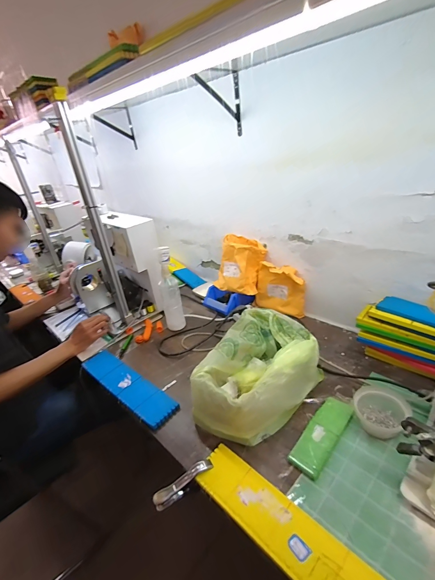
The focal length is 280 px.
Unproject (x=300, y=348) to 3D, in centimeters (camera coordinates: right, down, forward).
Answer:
(18.8, 13.4, 64.7)

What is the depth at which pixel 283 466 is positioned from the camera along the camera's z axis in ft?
1.753

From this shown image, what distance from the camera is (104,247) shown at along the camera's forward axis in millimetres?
838

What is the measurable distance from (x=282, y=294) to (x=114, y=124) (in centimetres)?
100.1

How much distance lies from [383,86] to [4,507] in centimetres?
132.9

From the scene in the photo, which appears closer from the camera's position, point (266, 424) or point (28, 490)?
point (266, 424)

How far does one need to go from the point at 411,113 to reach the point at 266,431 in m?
0.713

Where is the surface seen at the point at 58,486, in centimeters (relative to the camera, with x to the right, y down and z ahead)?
(-61.7, 76.2, 110.4)

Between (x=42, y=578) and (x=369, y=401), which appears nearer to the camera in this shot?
(x=369, y=401)

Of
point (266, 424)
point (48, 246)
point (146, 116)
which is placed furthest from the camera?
point (48, 246)

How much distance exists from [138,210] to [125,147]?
0.271 metres

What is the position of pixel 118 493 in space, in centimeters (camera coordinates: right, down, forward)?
(-42.0, 86.6, 120.9)

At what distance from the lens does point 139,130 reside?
3.905 ft

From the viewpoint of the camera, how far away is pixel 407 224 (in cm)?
65.0

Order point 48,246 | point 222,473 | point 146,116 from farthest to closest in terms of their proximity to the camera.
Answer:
1. point 48,246
2. point 146,116
3. point 222,473

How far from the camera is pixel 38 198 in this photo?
1.657 m

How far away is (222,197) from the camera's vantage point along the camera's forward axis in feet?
3.374

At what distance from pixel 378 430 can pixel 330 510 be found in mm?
177

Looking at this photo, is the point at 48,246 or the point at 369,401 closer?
the point at 369,401

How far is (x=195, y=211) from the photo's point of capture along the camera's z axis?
1169 millimetres

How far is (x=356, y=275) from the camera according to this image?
0.767 m

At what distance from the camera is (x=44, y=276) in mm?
1392

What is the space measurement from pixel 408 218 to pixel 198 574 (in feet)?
3.806
